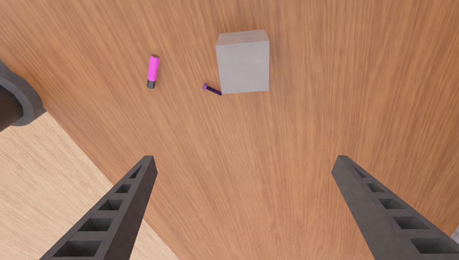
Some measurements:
> What distance is the spot at pixel <208, 54> from the camera at? Reply in plain English.
It's roughly 257mm from the lens.
> Side of the bolt at <211, 89> with respect to the end effector: left or right? Reply in plain English.
I'd say left.
> Robot, is the cube at <243, 61> under 80mm from your finger tips? True or false?
False.
> For the fingertips, which is closer: the battery at <152, 71> or the spot at pixel <362, 134>? Reply in plain English.
That would be the battery at <152, 71>.
> In the left-right direction, how far is the spot at pixel <301, 57> from the fingers? Reply in plain English.
Maybe 83mm to the right.
> Question for the scene: gripper goes 320mm ahead in its facing direction — is the bolt at <211, 89> still beyond it? True or false?
False.
> Whether the spot at pixel <208, 54> is to the gripper's right. True or false?
False.
